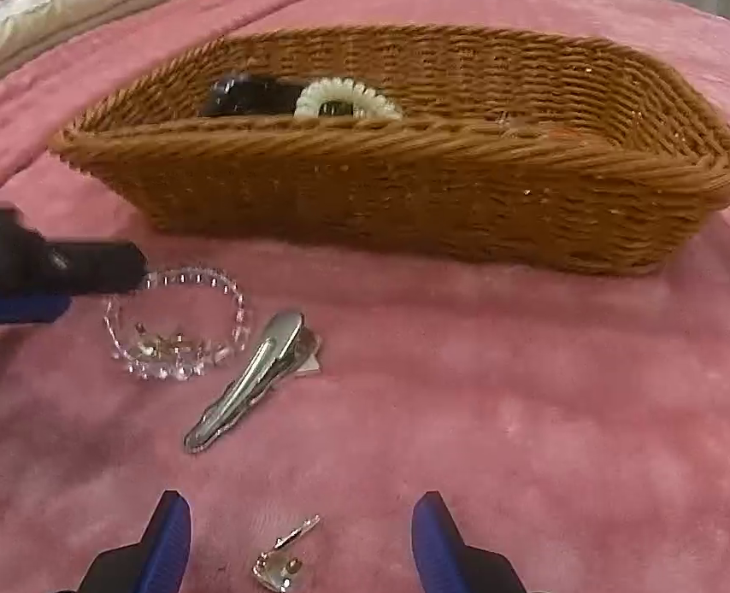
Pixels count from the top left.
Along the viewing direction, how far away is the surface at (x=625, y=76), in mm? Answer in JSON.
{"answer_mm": 261}
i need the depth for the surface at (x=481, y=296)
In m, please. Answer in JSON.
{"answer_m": 0.185}
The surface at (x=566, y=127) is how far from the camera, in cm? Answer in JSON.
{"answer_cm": 28.6}
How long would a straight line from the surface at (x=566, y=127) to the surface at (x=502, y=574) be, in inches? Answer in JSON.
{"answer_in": 10.6}
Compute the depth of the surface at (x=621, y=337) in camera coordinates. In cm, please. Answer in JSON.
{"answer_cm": 16.5}
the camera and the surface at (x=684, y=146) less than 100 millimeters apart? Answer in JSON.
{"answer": false}
